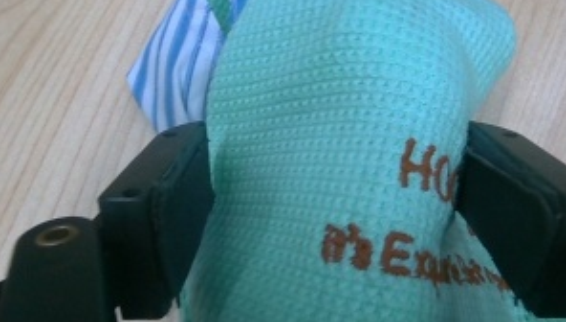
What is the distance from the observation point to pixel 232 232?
95mm

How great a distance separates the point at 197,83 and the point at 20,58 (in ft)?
0.243

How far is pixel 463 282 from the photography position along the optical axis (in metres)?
0.084

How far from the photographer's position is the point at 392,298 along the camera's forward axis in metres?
0.074

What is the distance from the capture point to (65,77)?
0.148 meters

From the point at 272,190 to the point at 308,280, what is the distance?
0.070 feet

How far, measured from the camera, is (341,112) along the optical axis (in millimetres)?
86

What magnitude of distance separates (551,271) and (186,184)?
0.067 meters

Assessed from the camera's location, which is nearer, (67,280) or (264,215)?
(67,280)

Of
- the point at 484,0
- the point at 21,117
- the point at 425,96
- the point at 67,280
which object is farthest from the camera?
the point at 21,117

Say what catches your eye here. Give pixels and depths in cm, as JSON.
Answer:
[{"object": "cloth", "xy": [350, 71], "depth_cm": 8.6}]

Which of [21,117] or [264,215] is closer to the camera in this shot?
[264,215]

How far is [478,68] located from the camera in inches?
4.06

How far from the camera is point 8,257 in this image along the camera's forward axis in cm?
13.7

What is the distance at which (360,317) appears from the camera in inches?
2.88

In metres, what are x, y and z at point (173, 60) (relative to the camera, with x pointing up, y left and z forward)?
(0.032, 0.034, 0.133)

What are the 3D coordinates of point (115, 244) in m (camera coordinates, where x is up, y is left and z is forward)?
(-0.014, 0.028, 0.071)

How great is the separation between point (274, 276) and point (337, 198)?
0.020 meters
